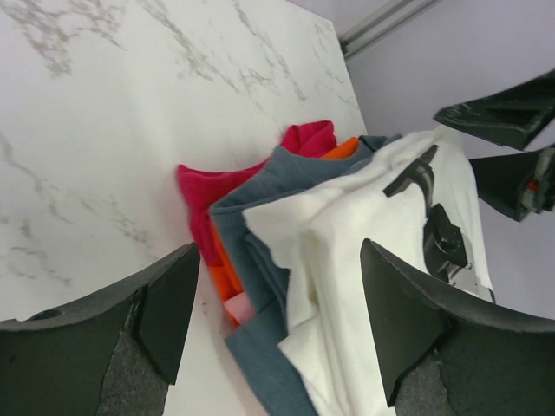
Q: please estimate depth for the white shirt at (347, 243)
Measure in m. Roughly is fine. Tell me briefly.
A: Looking through the camera, the white shirt at (347, 243) is about 0.19 m away.
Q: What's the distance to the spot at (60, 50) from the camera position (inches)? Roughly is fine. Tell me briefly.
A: Measured from the camera, the spot at (60, 50) is 8 in away.
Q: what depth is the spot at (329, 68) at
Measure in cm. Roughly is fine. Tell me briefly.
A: From the viewpoint of this photo, the spot at (329, 68) is 44 cm away.
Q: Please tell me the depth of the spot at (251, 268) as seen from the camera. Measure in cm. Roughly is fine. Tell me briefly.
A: Relative to the camera, the spot at (251, 268) sits at a depth of 20 cm.
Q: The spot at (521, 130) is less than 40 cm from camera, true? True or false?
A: True.
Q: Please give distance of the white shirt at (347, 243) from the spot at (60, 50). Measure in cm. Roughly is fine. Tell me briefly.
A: From the white shirt at (347, 243) to the spot at (60, 50) it is 21 cm.
